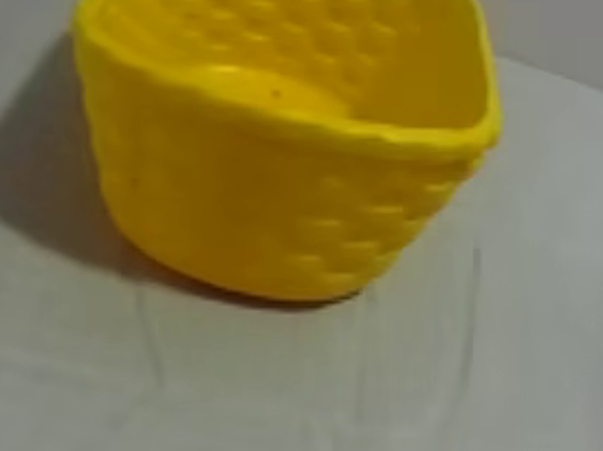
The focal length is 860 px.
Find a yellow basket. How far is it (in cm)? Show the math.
Pixel: (258, 205)
Opposite edges: (74, 18), (459, 186)
Apparent span = sqrt((459 - 74)**2 + (186 - 18)**2) = 420 px
Actual span ~ 17.6 cm
Depth = focal length * actual span / apparent span = 860 * 17.6 / 420 = 36.0 cm
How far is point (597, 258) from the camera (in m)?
0.500
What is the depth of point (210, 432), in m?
0.343
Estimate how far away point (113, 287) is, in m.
0.389
